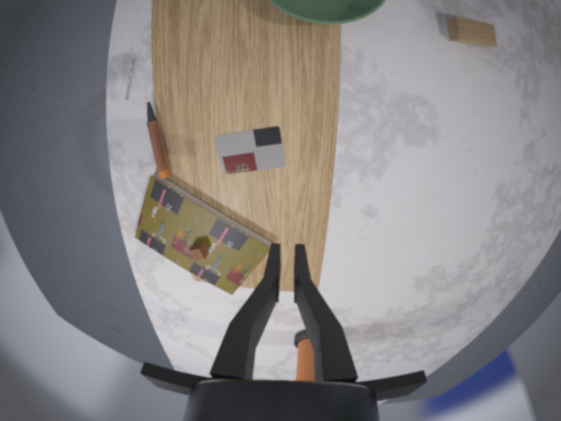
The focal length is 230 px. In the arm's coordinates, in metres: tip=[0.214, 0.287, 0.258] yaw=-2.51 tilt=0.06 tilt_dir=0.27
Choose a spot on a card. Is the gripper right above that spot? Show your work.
Card: at (250, 150)
Where the gripper would land: (297, 163)
Offset right in the picture ≈ -0.060 m
Offset up in the picture ≈ 0.016 m
Picture right, in the arm's axes = (cos(yaw), sin(yaw)) = (cos(-2.51), sin(-2.51)) = (-0.807, -0.590)
Picture up, in the arm's axes = (-sin(yaw), cos(yaw)) = (0.590, -0.807)
Move = offset right * picture right + offset up * picture up = -0.060 * (-0.807, -0.590) + 0.016 * (0.590, -0.807) = (0.058, 0.022) m
Target = tip + move = (0.214, 0.287) + (0.058, 0.022) = (0.272, 0.309) m
Length of the move = sqrt(0.058^2 + 0.022^2) = 0.062 m
Lined up (within 0.02 m)? 0.062 >= 0.02, so no
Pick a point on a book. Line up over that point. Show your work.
Book: at (195, 223)
Where the gripper would land: (297, 163)
Offset right in the picture ≈ -0.149 m
Offset up in the picture ≈ -0.090 m
Picture right, in the arm's axes = (cos(yaw), sin(yaw)) = (cos(-2.51), sin(-2.51)) = (-0.807, -0.590)
Picture up, in the arm's axes = (-sin(yaw), cos(yaw)) = (0.590, -0.807)
Move = offset right * picture right + offset up * picture up = -0.149 * (-0.807, -0.590) + (-0.090) * (0.590, -0.807) = (0.067, 0.161) m
Target = tip + move = (0.214, 0.287) + (0.067, 0.161) = (0.281, 0.448) m
Length of the move = sqrt(0.067^2 + 0.161^2) = 0.174 m
Lined up to begin with (within 0.02 m)? 0.174 >= 0.02, so no
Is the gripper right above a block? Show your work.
Block: at (199, 251)
Where the gripper would land: (297, 163)
Offset right in the picture ≈ -0.141 m
Offset up in the picture ≈ -0.126 m
Picture right, in the arm's axes = (cos(yaw), sin(yaw)) = (cos(-2.51), sin(-2.51)) = (-0.807, -0.590)
Picture up, in the arm's axes = (-sin(yaw), cos(yaw)) = (0.590, -0.807)
Move = offset right * picture right + offset up * picture up = -0.141 * (-0.807, -0.590) + (-0.126) * (0.590, -0.807) = (0.039, 0.185) m
Target = tip + move = (0.214, 0.287) + (0.039, 0.185) = (0.253, 0.472) m
Length of the move = sqrt(0.039^2 + 0.185^2) = 0.189 m
Lined up (within 0.02 m)? 0.189 >= 0.02, so no
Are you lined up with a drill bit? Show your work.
Drill bit: at (129, 82)
Where the gripper would land: (297, 163)
Offset right in the picture ≈ -0.234 m
Offset up in the picture ≈ 0.127 m
Picture right, in the arm's axes = (cos(yaw), sin(yaw)) = (cos(-2.51), sin(-2.51)) = (-0.807, -0.590)
Picture up, in the arm's axes = (-sin(yaw), cos(yaw)) = (0.590, -0.807)
Move = offset right * picture right + offset up * picture up = -0.234 * (-0.807, -0.590) + 0.127 * (0.590, -0.807) = (0.264, 0.036) m
Target = tip + move = (0.214, 0.287) + (0.264, 0.036) = (0.478, 0.323) m
Length of the move = sqrt(0.264^2 + 0.036^2) = 0.266 m
Lined up (within 0.02 m)? 0.266 >= 0.02, so no
